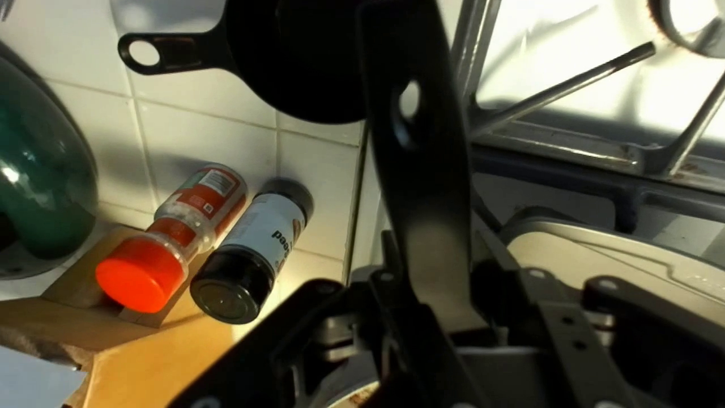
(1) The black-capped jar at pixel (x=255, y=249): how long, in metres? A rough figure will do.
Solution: 0.11 metres.
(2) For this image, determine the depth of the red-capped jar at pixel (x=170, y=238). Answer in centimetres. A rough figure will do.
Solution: 26 centimetres.
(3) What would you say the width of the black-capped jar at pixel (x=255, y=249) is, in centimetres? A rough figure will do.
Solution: 4 centimetres.
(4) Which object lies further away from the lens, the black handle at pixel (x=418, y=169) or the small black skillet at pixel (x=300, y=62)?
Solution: The small black skillet.
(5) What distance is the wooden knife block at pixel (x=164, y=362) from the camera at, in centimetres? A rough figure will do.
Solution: 33 centimetres.
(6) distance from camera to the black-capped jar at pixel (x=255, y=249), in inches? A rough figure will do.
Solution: 10 inches.
